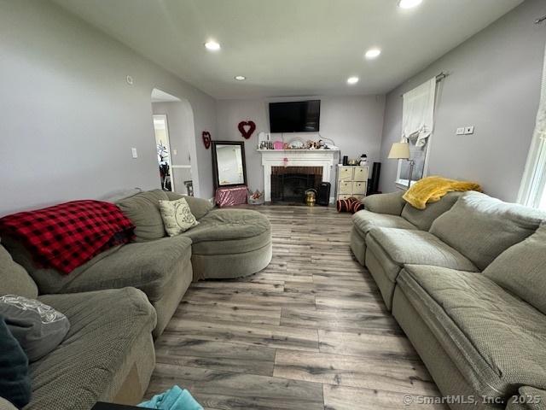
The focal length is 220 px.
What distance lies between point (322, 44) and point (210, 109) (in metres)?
3.15

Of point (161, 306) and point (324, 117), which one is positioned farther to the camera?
point (324, 117)

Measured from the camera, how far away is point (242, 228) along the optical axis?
2170 millimetres

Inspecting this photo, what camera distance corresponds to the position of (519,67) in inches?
72.1

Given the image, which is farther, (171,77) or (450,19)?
(171,77)

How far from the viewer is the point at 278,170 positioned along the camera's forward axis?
536 centimetres

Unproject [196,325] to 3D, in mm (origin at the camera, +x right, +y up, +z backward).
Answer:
(-581, -918, -1657)

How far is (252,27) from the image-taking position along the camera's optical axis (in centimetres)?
211

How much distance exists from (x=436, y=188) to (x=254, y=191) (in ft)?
13.0

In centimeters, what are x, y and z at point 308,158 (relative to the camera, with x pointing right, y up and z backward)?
(83, 109, -511)

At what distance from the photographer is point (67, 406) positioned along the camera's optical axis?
714mm

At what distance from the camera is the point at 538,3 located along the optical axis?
1678 millimetres

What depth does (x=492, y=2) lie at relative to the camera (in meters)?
1.77

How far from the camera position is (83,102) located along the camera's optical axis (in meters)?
1.96

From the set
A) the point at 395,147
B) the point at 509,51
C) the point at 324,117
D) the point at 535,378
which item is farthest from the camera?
the point at 324,117

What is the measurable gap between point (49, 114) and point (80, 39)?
810 millimetres

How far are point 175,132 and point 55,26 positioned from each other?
11.6 ft

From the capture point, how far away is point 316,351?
144 cm

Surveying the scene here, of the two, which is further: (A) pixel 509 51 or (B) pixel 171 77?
(B) pixel 171 77

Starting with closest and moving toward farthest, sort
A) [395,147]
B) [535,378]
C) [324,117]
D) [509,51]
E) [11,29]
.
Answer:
[535,378] → [11,29] → [509,51] → [395,147] → [324,117]

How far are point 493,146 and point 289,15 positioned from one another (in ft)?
7.40

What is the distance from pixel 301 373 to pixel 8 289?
1.60 metres

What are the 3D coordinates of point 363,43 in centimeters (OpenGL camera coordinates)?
(102, 180, -244)
